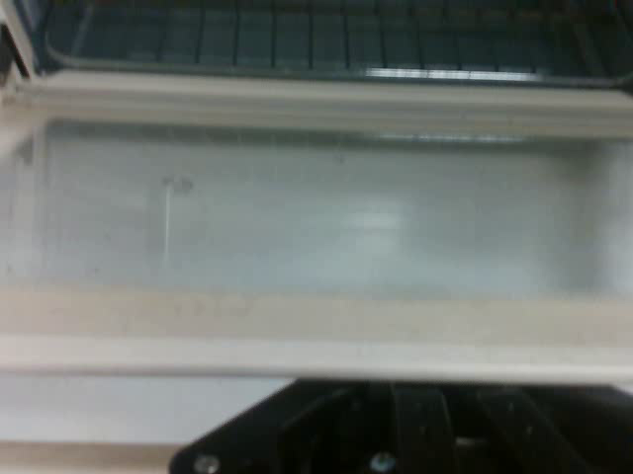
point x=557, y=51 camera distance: 38.1 cm
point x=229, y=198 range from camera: 34.6 cm
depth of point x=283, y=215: 34.1 cm
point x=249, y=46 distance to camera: 37.0 cm
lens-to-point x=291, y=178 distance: 35.4 cm
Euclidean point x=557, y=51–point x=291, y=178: 18.8 cm
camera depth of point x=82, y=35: 36.4 cm
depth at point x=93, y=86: 34.7 cm
